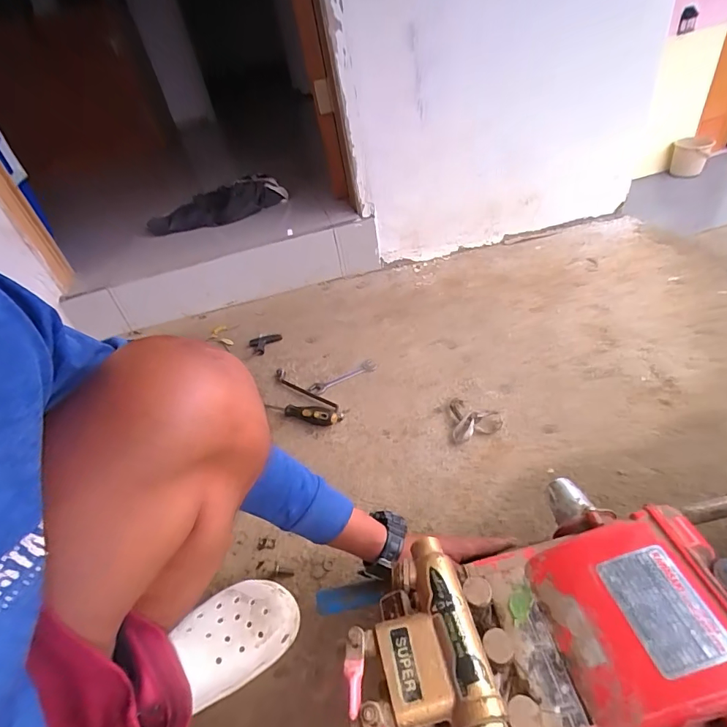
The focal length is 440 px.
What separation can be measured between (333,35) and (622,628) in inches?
42.29

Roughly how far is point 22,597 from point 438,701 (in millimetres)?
248

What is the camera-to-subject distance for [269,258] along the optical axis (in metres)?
1.262

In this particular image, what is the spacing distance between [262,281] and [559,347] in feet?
2.768

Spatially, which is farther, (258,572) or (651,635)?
(258,572)

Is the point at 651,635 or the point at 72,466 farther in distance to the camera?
the point at 651,635

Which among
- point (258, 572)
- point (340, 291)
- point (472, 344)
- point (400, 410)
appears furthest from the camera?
point (340, 291)

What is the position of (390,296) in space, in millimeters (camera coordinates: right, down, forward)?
(70, -176, 1150)

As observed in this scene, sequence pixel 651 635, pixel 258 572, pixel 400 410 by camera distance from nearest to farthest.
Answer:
pixel 651 635 → pixel 258 572 → pixel 400 410

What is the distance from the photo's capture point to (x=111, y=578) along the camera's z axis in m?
0.270

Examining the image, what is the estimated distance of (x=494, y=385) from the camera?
86.9 centimetres

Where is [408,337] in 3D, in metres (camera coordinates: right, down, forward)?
(0.105, -0.061, 1.024)

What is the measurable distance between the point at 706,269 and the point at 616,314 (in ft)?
1.101

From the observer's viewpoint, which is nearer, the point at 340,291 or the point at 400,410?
the point at 400,410

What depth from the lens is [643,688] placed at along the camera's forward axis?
30.0cm

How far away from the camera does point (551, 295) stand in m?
1.083

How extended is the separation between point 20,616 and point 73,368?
0.147 meters

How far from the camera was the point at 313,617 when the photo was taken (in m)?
0.589

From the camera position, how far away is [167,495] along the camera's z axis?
0.261m

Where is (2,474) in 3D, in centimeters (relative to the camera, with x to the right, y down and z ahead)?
(-19.4, 6.0, 23.5)

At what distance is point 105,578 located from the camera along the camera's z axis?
0.879 ft

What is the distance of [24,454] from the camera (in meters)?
0.244

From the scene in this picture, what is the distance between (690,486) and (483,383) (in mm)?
362
